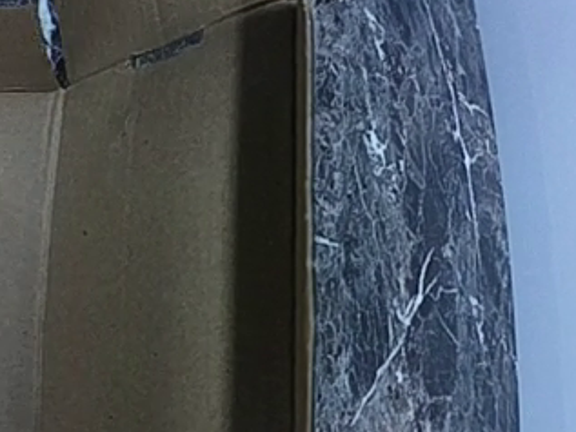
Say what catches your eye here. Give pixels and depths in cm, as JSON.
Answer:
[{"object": "box", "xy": [99, 347], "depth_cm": 16.5}]

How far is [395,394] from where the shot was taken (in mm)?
388

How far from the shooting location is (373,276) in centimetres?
39.7

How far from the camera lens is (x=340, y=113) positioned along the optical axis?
0.407m

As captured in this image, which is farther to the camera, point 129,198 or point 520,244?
point 520,244

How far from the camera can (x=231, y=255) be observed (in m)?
0.143

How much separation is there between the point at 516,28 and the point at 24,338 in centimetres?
67.0

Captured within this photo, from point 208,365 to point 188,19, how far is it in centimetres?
9.5

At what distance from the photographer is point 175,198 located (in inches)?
6.26

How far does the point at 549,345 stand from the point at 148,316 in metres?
0.524

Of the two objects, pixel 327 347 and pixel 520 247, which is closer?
pixel 327 347

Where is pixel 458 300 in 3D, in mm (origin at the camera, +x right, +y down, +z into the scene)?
(138, 68, 485)

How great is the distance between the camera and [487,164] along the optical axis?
600 mm

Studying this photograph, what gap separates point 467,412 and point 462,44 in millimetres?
380

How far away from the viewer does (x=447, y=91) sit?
0.563 m

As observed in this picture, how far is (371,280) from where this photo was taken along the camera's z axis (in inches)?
15.51

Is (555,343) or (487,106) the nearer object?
(555,343)

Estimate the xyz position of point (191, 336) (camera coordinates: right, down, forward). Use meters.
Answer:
(-0.023, 0.029, 0.145)
